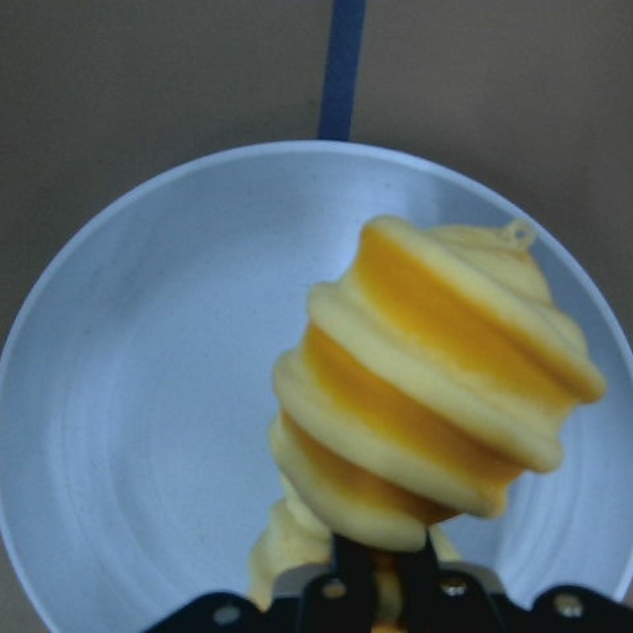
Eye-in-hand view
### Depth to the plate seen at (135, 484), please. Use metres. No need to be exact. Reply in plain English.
Relative to the camera, the plate seen at (135, 484) sits at a depth of 0.21 metres.

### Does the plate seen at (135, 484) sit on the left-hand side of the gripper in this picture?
Yes

